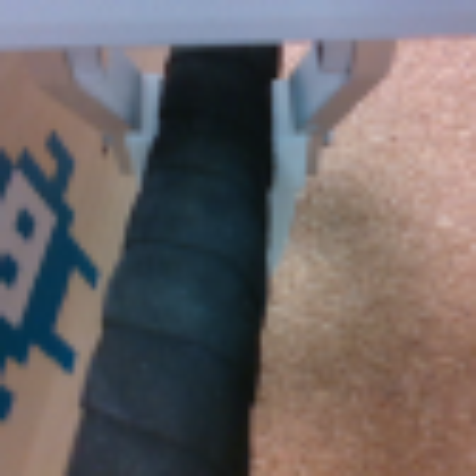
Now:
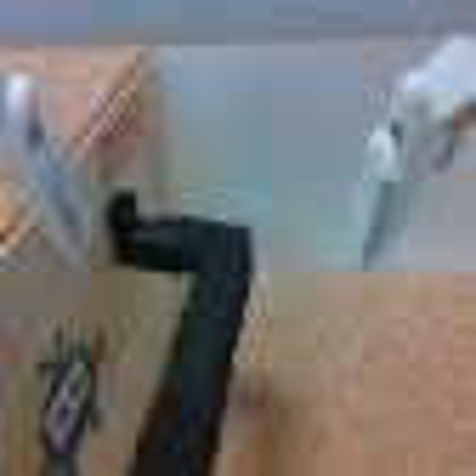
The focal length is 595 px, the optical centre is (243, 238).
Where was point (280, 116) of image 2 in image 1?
out of view
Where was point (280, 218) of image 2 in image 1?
out of view
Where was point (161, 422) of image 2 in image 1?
moved
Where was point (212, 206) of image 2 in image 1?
out of view
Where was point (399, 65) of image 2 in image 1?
out of view
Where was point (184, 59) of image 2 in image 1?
out of view
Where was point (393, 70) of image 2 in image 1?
out of view
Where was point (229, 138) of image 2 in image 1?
out of view
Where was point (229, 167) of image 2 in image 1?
out of view
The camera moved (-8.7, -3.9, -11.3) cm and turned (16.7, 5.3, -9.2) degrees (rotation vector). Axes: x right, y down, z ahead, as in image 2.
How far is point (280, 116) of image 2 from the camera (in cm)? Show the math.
Match in image 1: out of view, so can't triangulate
Depth: about 47.0 cm
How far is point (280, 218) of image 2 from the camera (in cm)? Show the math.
Match in image 1: out of view, so can't triangulate
Depth: about 51.7 cm
